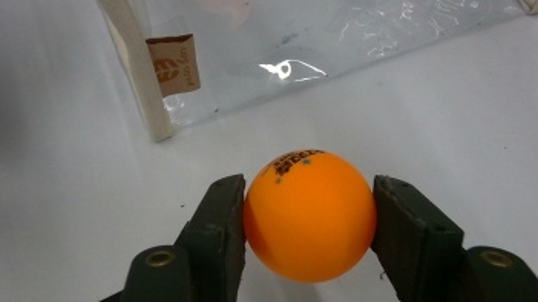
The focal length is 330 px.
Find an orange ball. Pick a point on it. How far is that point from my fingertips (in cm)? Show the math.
Where the fingertips would meet: pixel (307, 207), depth ≈ 11.2 cm
Orange ball: pixel (310, 212), depth ≈ 7.2 cm
Ahead = object depth - fingertip depth = 7.2 - 11.2 = -4.0 cm
Right of the fingertips ≈ -0.3 cm
Down from the fingertips ≈ -0.2 cm
Total distance = √(ahead² + right² + down²) = √((-4.0)² + (-0.3)² + (-0.2)²) = 4.0 cm
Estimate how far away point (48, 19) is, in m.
0.19
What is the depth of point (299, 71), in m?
0.19
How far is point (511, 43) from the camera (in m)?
0.20
